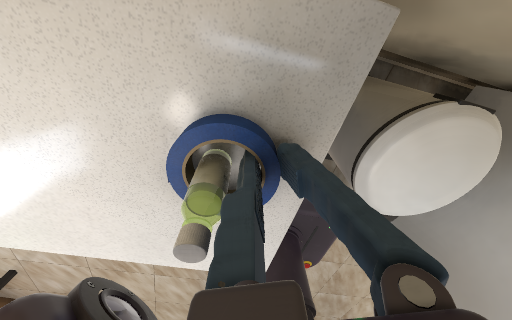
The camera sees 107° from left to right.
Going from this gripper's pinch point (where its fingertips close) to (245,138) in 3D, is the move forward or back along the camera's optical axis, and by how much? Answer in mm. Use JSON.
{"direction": "back", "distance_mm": 37}

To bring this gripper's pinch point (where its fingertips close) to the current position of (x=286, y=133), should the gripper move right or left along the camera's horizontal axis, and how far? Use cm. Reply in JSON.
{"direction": "right", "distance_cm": 3.0}

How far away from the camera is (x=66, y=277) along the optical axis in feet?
3.883

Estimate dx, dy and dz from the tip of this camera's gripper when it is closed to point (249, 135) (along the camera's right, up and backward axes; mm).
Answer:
(-8, 20, 38)

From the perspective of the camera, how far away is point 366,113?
15.03 inches

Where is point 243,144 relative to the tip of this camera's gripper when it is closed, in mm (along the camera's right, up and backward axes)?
(-14, 13, 33)

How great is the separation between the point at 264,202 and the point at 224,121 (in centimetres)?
9.8

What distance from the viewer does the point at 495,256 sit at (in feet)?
1.272

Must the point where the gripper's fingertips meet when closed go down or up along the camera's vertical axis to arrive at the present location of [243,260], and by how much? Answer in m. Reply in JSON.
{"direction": "down", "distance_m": 0.048}

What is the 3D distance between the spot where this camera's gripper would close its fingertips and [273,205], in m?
0.085

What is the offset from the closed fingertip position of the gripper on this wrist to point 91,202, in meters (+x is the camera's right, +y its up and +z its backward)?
(-0.218, -0.056, -0.045)

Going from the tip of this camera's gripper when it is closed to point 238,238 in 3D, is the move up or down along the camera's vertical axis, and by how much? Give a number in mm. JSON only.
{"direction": "down", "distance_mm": 42}

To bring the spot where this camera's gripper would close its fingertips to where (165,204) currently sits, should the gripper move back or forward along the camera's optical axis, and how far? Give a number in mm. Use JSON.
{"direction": "forward", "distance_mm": 49}

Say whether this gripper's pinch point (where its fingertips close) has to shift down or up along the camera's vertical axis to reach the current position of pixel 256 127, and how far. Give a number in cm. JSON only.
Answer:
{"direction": "up", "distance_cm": 3.0}

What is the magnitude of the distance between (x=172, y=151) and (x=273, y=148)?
93 mm

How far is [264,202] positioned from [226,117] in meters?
0.099

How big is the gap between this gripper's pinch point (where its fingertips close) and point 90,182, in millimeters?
208

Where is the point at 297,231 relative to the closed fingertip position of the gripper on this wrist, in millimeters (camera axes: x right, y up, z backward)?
(145, -256, -474)

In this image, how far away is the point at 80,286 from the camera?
0.068 metres

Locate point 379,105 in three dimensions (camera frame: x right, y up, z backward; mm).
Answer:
(241, 106, -370)
